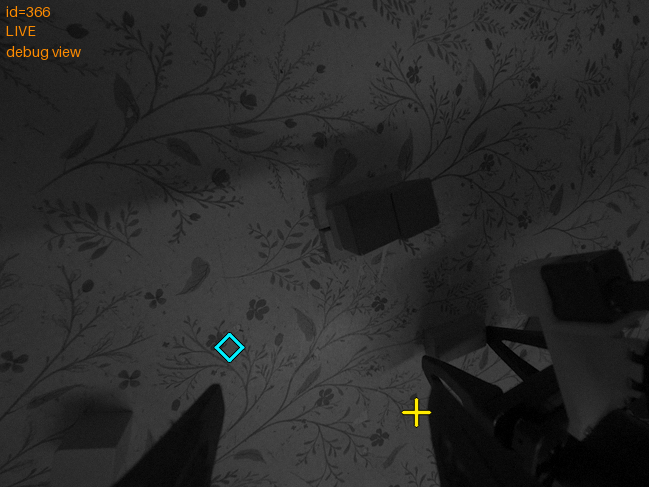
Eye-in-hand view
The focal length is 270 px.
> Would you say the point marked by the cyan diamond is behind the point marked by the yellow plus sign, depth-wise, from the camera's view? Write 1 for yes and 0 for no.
0
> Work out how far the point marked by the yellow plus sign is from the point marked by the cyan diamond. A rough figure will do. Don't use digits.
eight inches
